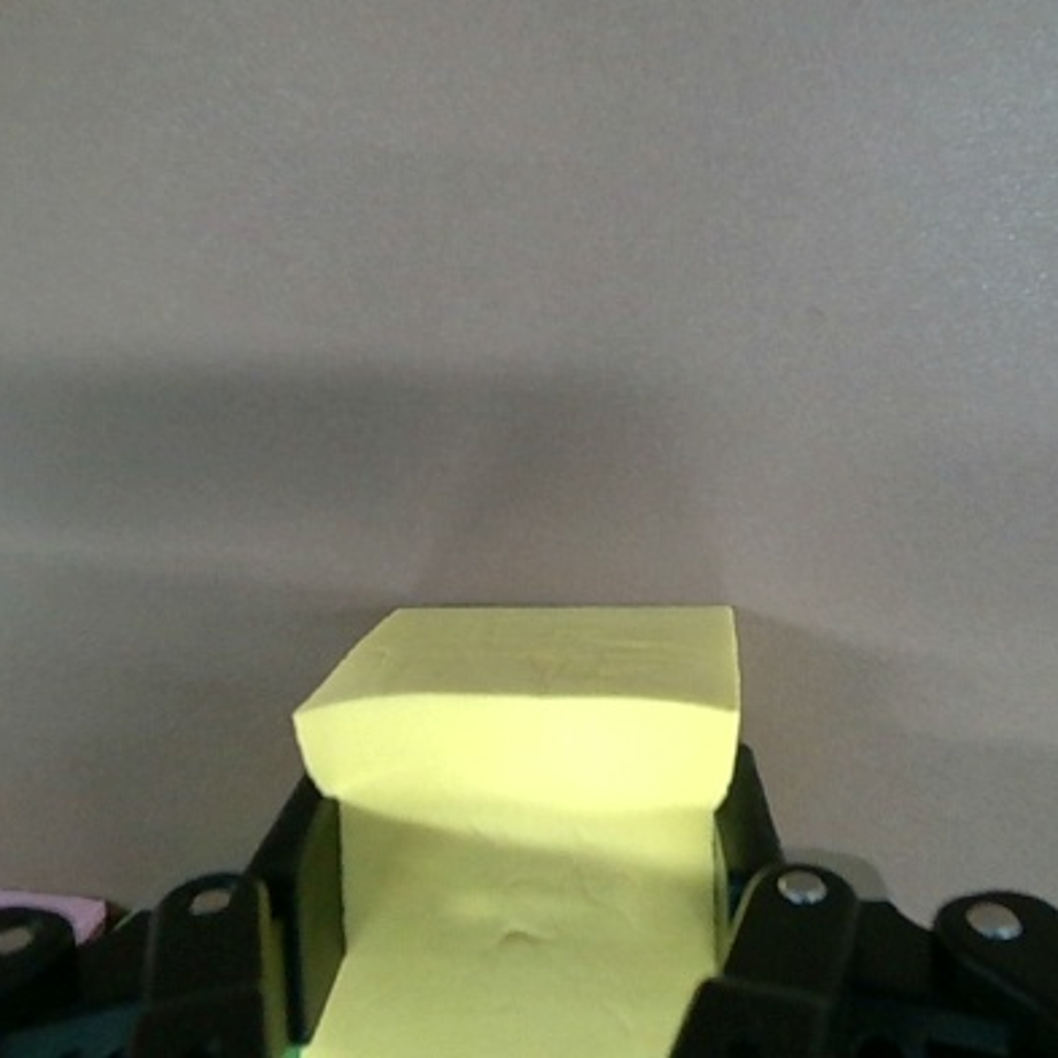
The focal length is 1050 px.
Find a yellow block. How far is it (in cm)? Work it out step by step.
Pixel: (526, 763)
Endpoints: (343, 833), (712, 833)
Size in pixels = 712 - 343 = 369 px
Actual size: about 4.7 cm
Depth = focal length * actual size / size in pixels = 1050 * 4.7 / 369 = 13.4 cm
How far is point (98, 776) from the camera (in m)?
0.204
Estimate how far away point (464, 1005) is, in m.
0.130
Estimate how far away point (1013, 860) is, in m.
0.188
